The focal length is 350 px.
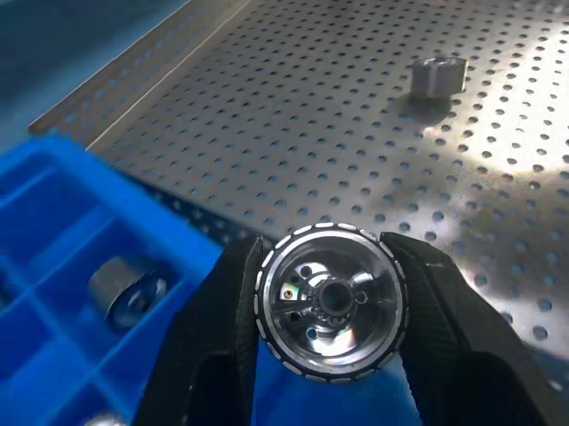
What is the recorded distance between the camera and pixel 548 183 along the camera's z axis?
209 millimetres

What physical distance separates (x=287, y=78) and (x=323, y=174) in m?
0.115

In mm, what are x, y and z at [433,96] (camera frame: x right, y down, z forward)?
(110, -89, 255)

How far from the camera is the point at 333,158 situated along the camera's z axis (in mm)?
246

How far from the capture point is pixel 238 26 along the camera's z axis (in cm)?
36.8

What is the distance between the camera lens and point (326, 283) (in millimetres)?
89

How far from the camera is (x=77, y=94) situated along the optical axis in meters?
0.274

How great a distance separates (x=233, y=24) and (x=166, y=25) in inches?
3.15

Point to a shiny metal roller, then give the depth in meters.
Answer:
(330, 302), 0.088 meters

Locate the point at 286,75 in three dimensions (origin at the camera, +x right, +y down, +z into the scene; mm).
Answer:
(2, -125, 307)

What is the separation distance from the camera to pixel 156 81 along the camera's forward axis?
0.322m

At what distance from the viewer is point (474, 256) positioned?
0.629ft

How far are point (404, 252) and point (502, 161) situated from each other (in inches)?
7.16

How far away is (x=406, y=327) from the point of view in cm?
8.3

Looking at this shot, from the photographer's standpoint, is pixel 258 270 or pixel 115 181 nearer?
pixel 258 270

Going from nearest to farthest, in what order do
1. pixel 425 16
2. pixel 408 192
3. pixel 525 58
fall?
pixel 408 192 → pixel 525 58 → pixel 425 16

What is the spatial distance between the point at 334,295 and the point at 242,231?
0.431ft

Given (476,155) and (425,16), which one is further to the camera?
(425,16)
